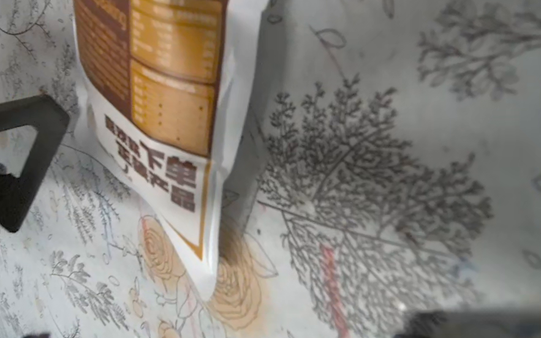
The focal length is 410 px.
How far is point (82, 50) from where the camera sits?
12.8 cm

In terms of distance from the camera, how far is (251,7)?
8.9cm

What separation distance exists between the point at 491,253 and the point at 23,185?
0.19 meters

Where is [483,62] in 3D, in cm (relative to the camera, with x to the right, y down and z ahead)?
(3.9, -1.9, 8.0)

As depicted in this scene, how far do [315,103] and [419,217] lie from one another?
0.111 ft

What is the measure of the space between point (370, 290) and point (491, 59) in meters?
0.06

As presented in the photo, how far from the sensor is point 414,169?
9.3cm

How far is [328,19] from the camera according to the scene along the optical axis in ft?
0.32

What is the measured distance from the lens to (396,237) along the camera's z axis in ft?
0.33

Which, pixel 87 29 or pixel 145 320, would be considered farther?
pixel 145 320

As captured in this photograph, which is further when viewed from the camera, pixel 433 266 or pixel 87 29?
pixel 87 29

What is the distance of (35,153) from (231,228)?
0.10m

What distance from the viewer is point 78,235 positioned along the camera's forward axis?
0.767 ft

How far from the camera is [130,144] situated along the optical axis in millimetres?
121

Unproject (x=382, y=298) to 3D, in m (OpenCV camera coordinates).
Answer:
(0.026, 0.028, 0.107)

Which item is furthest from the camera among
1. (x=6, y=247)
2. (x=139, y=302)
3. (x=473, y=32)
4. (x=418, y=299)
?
(x=6, y=247)

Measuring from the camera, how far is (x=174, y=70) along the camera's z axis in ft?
0.32

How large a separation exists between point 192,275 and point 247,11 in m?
0.09

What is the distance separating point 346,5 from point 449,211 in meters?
0.05

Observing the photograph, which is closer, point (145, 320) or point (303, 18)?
point (303, 18)

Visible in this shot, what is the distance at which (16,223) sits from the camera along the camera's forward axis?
0.19 meters

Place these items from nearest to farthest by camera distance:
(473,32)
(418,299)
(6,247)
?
(473,32), (418,299), (6,247)

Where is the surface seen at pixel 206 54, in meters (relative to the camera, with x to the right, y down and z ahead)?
(-0.015, -0.025, 0.092)
